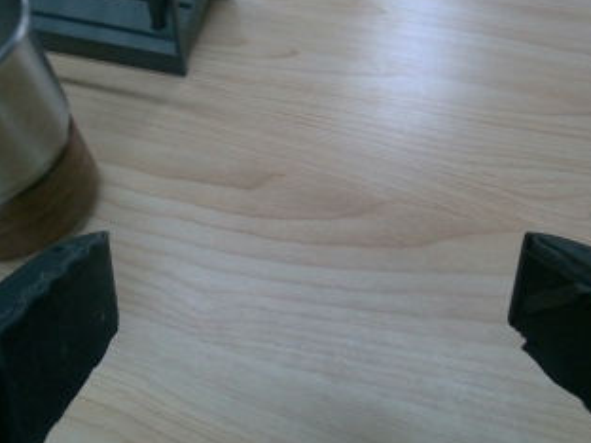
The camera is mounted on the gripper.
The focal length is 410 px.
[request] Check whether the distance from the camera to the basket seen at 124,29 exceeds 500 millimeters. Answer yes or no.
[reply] no
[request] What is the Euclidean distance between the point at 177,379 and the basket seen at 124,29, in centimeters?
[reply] roughly 19.4 centimeters
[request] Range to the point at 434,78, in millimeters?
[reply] Somewhere near 243 millimeters.
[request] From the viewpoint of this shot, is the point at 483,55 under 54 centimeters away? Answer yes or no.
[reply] yes
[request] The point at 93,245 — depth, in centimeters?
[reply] Roughly 7.8 centimeters.
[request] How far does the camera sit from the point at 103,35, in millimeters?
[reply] I'd estimate 227 millimeters.
